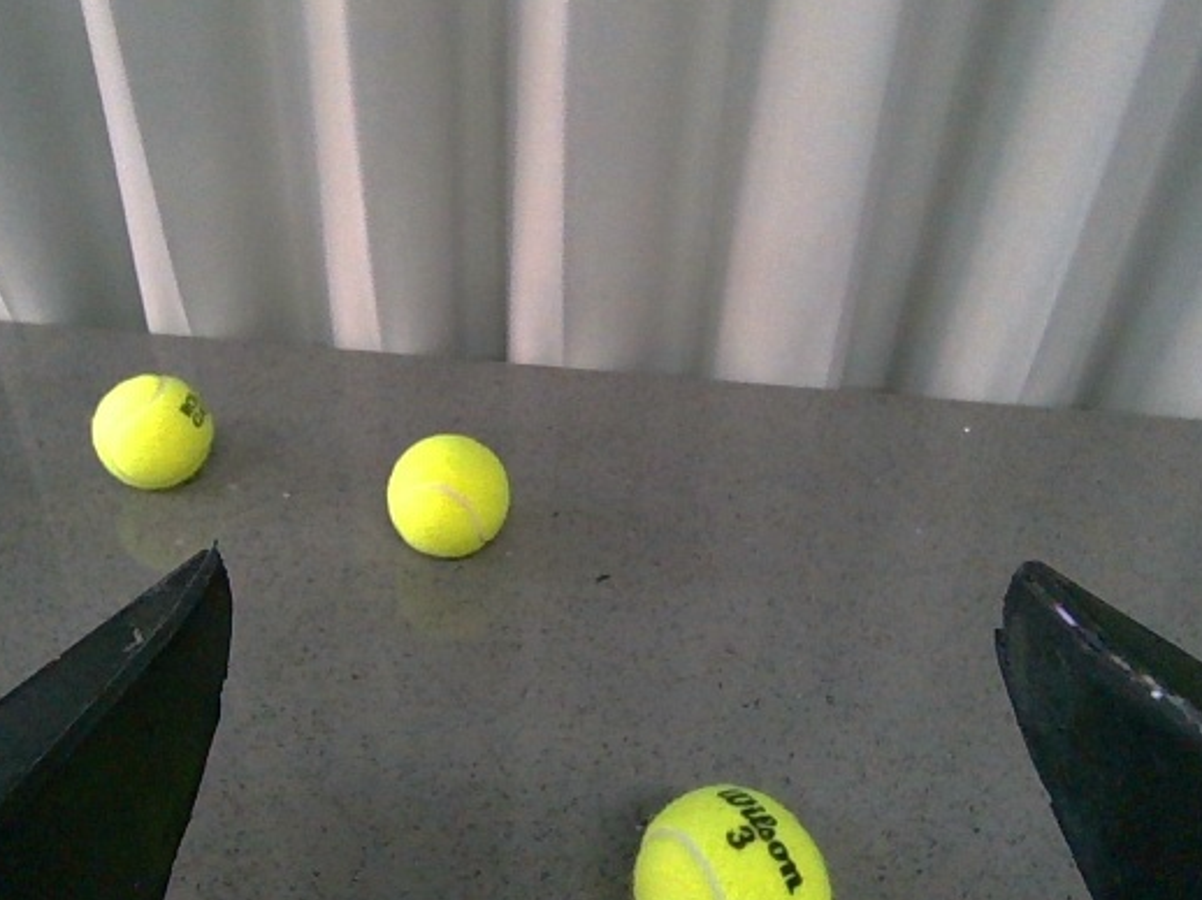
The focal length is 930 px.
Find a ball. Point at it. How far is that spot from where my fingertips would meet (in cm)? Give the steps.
Where the fingertips would meet: pixel (598, 583), depth ~ 10.0 cm
Ball: pixel (734, 857), depth ~ 30.0 cm
Forward = object depth - fingertip depth = 30.0 - 10.0 = 20.0 cm
Right of the fingertips ~ 6.0 cm
Down from the fingertips ~ 13.5 cm
Total distance = sqrt(forward**2 + right**2 + down**2) = sqrt(20.0**2 + 6.0**2 + 13.5**2) = 24.9 cm
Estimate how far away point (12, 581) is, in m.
0.500
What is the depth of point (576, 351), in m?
0.712
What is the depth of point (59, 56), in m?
0.645
